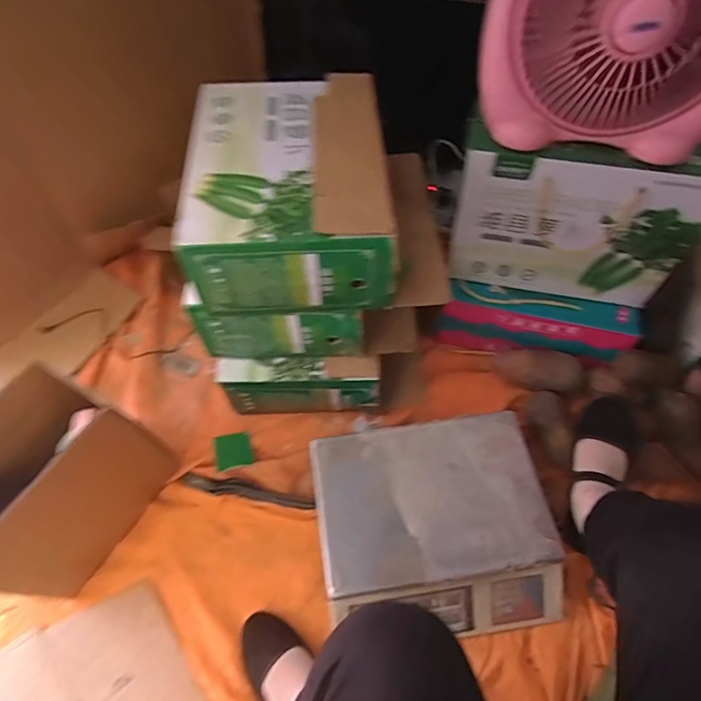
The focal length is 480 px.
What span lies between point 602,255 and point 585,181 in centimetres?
15.3

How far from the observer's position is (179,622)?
0.72 m

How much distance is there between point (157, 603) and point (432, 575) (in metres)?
0.42

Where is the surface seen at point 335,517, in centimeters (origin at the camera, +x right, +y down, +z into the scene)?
(-2.1, 24.1, 69.4)

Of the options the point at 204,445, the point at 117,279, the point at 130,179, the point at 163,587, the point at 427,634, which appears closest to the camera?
the point at 427,634

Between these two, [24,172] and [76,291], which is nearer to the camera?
[24,172]

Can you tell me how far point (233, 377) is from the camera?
2.633 ft

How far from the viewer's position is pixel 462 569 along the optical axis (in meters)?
0.67

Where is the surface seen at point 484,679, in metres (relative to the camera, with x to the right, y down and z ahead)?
(0.187, 0.459, 0.672)

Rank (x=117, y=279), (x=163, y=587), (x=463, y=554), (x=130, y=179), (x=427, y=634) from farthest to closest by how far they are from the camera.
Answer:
(x=117, y=279) → (x=130, y=179) → (x=163, y=587) → (x=463, y=554) → (x=427, y=634)

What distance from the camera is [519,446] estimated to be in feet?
2.52

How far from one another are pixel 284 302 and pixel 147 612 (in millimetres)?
515

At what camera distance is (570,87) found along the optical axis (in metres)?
0.60

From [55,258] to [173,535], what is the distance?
0.63 meters

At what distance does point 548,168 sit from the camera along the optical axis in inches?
26.46

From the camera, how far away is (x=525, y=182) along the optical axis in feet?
2.29

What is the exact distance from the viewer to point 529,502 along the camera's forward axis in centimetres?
71.9

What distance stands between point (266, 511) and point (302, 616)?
16.6cm

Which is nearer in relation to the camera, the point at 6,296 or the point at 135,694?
the point at 135,694

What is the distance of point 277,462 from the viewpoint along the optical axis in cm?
82.7

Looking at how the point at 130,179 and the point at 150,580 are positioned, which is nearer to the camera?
the point at 150,580

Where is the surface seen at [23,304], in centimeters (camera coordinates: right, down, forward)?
(-67.9, -9.5, 100.0)

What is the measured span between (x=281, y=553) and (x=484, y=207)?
0.64 metres
